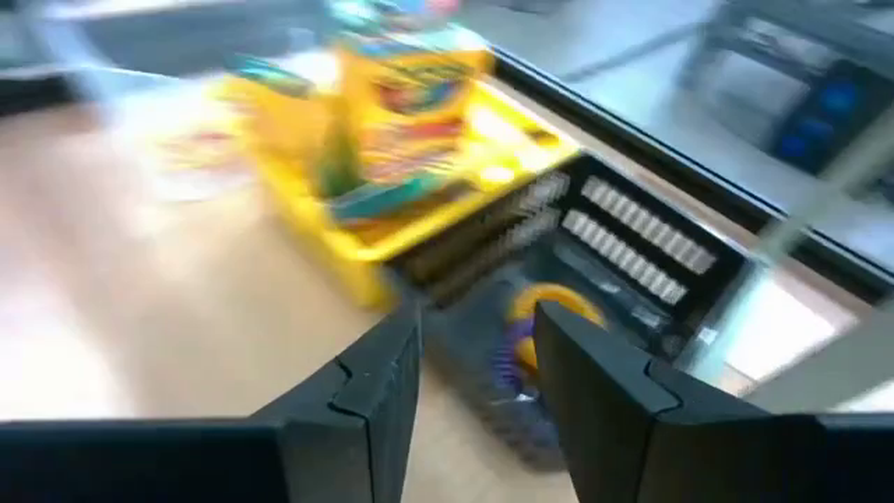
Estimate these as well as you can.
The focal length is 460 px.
Toward the crayon box at column 398, row 84, the black basket at column 613, row 266 must move in the image in this vertical direction: up.
As seen in the photo, from the crayon box at column 398, row 84 the gripper is off to the right.
The crayon box at column 398, row 84 is the target; the vertical direction the yellow basket at column 405, row 196 needs to travel in the image is up.
The horizontal direction the yellow basket at column 405, row 196 must move in the image to reach the black basket at column 613, row 266 is right.
